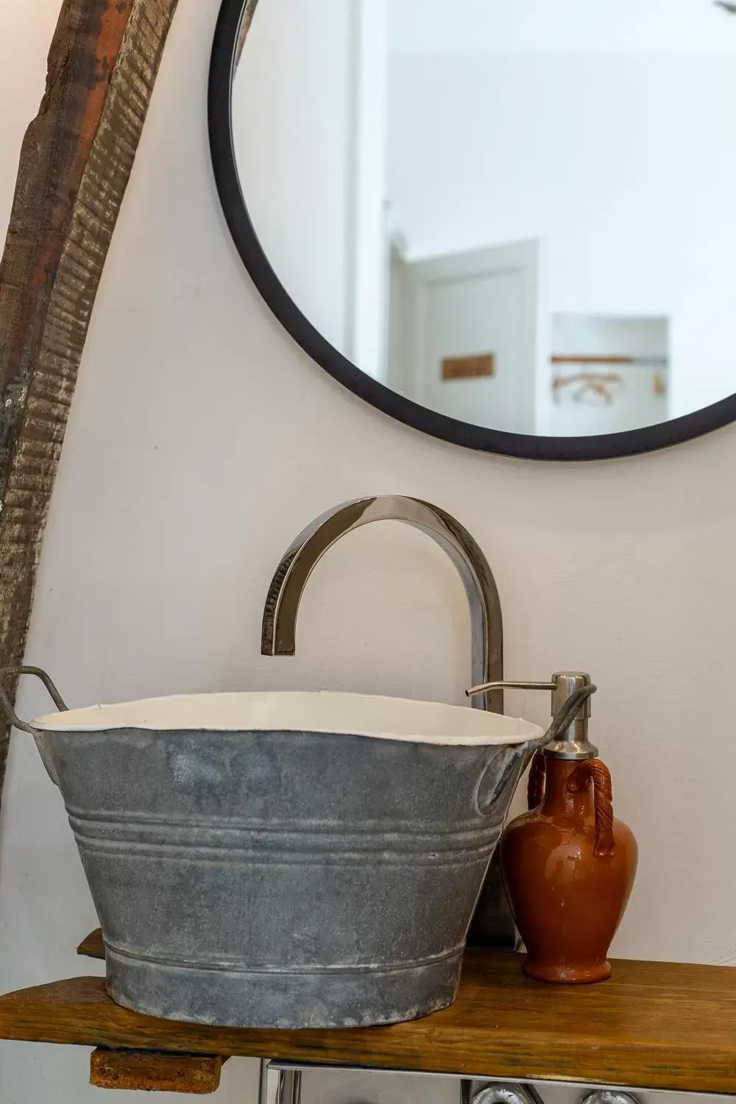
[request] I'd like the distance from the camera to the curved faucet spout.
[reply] 113.2 cm.
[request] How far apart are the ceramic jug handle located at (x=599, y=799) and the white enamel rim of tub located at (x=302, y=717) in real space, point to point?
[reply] 23.6 cm.
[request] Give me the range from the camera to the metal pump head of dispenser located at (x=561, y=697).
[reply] 109.2 cm.
